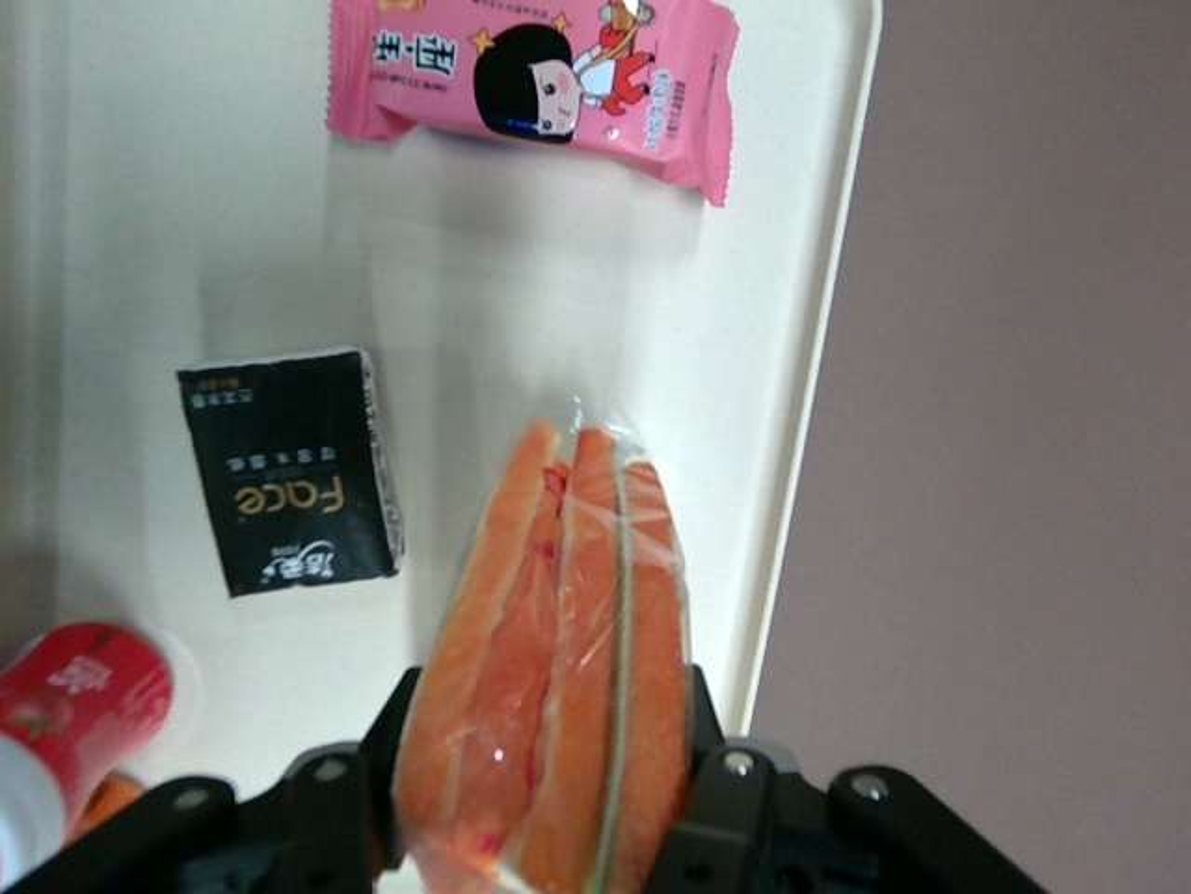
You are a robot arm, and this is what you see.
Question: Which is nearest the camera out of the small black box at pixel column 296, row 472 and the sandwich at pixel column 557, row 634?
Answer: The sandwich, I think.

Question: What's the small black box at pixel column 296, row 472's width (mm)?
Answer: Around 54 millimeters, I'd say.

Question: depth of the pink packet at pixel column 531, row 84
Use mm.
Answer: It's roughly 198 millimeters from the lens.

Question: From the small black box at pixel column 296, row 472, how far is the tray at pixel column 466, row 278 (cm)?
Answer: Looks like 8.3 centimeters.

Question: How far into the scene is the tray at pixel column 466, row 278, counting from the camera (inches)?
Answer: 9.4 inches.

